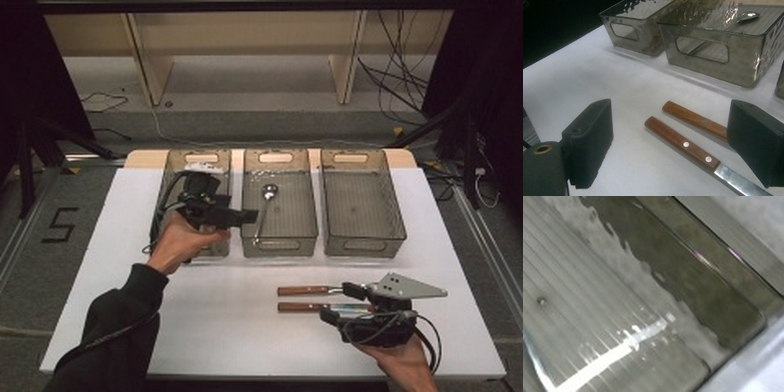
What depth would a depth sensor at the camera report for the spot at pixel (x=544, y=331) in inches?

Roughly 10.6 inches.

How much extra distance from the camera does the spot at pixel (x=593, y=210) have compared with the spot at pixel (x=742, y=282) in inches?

Roughly 2.0 inches.

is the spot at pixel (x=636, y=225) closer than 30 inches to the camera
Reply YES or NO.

YES.

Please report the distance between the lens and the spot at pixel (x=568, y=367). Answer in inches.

Roughly 10.2 inches.

